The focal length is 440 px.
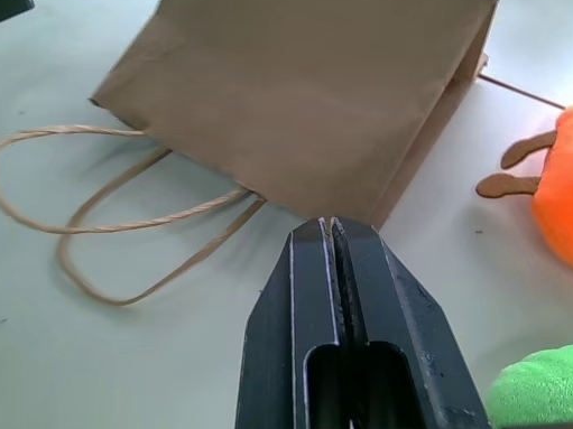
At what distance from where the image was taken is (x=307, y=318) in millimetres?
67

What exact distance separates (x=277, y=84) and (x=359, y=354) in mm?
205

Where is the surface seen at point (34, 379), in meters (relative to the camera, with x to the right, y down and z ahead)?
(-0.115, 0.075, 0.204)

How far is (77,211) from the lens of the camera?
25.3 cm

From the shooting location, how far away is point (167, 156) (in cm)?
27.1

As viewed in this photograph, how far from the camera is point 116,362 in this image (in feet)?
0.67

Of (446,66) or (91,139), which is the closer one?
(446,66)

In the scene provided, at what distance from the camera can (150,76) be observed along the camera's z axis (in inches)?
10.73

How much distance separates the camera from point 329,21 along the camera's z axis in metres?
0.24

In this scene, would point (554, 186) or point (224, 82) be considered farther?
point (224, 82)

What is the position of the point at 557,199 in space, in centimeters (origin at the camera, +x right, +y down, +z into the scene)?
(11.9, -0.6, 19.1)

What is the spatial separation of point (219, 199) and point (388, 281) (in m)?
0.18

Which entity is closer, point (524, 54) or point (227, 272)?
point (227, 272)

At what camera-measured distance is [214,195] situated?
25.1 cm

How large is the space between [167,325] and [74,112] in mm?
176

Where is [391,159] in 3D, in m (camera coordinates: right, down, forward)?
(0.051, -0.027, 0.214)

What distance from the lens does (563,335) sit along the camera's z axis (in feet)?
0.63

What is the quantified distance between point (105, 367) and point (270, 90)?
0.535ft

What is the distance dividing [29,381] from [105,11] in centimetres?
30.2

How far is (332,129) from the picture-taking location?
0.23 meters

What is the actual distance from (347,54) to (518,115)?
0.373 ft
